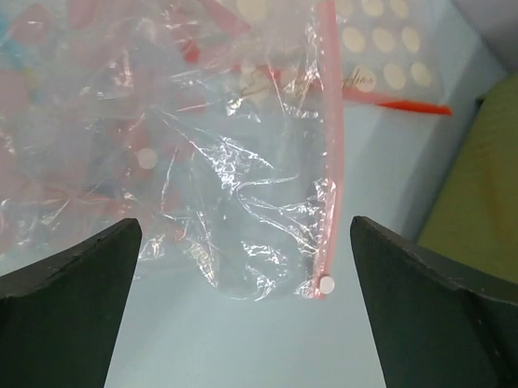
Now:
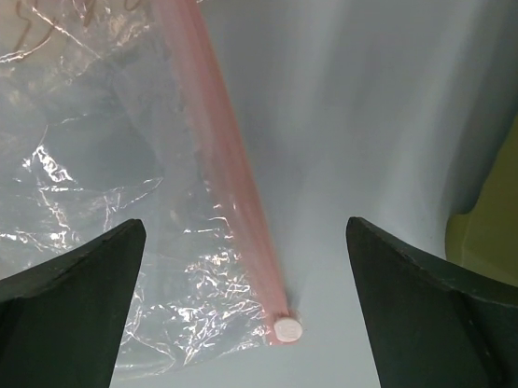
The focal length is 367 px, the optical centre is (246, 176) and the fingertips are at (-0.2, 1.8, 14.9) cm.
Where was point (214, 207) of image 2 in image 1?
[323, 194]
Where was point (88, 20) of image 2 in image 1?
[280, 94]
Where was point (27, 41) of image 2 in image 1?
[249, 88]
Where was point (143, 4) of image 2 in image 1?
[317, 96]
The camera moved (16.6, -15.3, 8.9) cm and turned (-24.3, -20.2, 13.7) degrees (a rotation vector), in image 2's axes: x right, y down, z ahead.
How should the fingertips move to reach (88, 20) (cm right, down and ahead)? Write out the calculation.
Match in image 1: (280, 94)
Lens distortion: small
With the camera's turn undone = (280, 94) rotated by (24.3, 20.2, -13.7) degrees = (396, -149)
Parallax in x = 396 − 88 = 308 px
Pixels from centre = 396 − 246 = 150 px
Depth = (focal length × move right − pixels from centre × move ahead) / parallax = (367 × 16.6 − 150 × 8.9) / 308 = (6092.2 − 1335) / 308 = 4757.2 / 308 = 15.4 cm
Right of the camera = (x − centre x) × depth / focal length = (88 − 246) × 15.4 / 367 = -6.6 cm
Down from the camera = (y − centre y) × depth / focal length = (20 − 176) × 15.4 / 367 = -6.5 cm
From the fingertips = (right, down, depth) − fingertips = (-6.6, -6.5, 15.4) − (-0.2, 1.8, 14.9) = (-6.4, -8.3, 0.5) cm
Is that point where the fingertips would close? no
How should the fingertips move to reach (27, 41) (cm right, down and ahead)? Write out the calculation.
Match in image 1: (249, 88)
Lens distortion: small
With the camera's turn undone = (249, 88) rotated by (24.3, 20.2, -13.7) degrees = (351, -138)
Parallax in x = 351 − 27 = 324 px
Pixels from centre = 351 − 246 = 105 px
Depth = (focal length × move right − pixels from centre × move ahead) / parallax = (367 × 16.6 − 105 × 8.9) / 324 = (6092.2 − 934.5) / 324 = 5157.7 / 324 = 15.9 cm
Right of the camera = (x − centre x) × depth / focal length = (27 − 246) × 15.9 / 367 = -9.5 cm
Down from the camera = (y − centre y) × depth / focal length = (41 − 176) × 15.9 / 367 = -5.8 cm
From the fingertips = (right, down, depth) − fingertips = (-9.5, -5.8, 15.9) − (-0.2, 1.8, 14.9) = (-9.3, -7.6, 1.0) cm
Is that point where the fingertips would close? no
